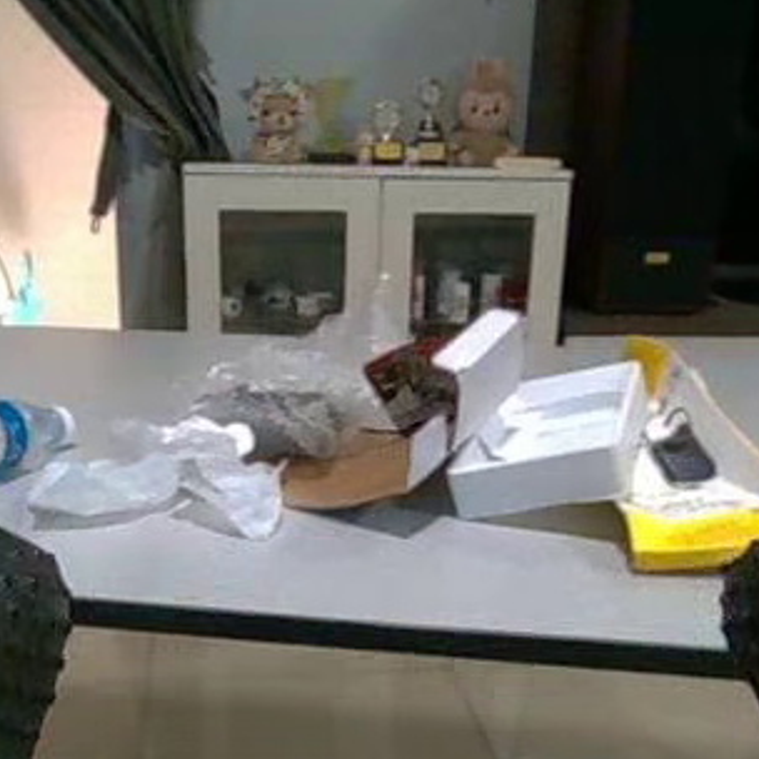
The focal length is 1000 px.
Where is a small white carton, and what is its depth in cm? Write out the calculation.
Location: (560, 443)
Opposite edges: (452, 462), (643, 426)
Size in pixels = sqrt((643 - 452)^2 + (462 - 426)^2) = 194 px
Real size ≈ 10.9 cm
Depth = focal length * real size / size in pixels = 1000 * 10.9 / 194 = 56.2 cm
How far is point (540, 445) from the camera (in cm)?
52.5
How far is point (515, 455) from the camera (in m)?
0.516
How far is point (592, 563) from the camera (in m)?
0.477
